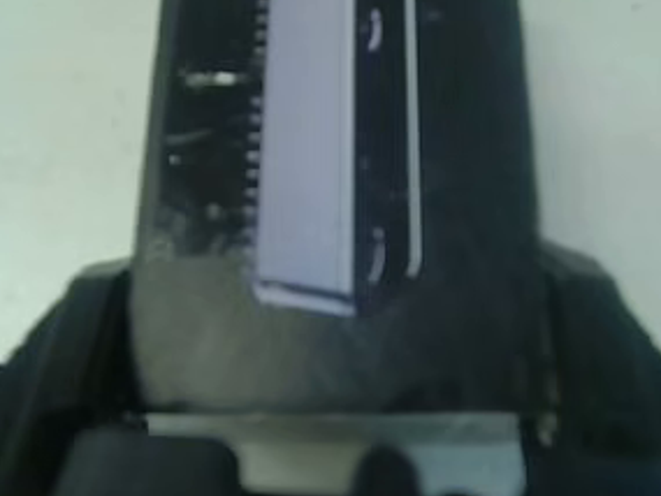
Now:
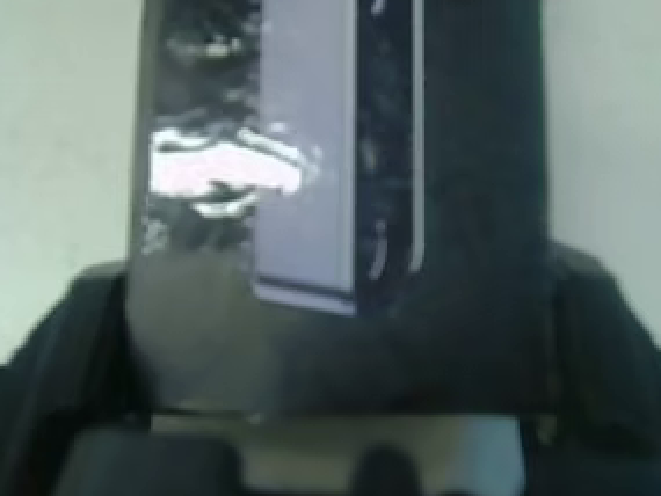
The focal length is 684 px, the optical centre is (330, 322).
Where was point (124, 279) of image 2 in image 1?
on the gripper
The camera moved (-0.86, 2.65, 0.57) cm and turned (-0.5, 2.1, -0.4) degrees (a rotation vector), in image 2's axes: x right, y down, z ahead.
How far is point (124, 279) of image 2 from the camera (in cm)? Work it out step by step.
Match in image 1: it moves with the camera, so can't triangulate
Estimated depth ≈ 9.5 cm
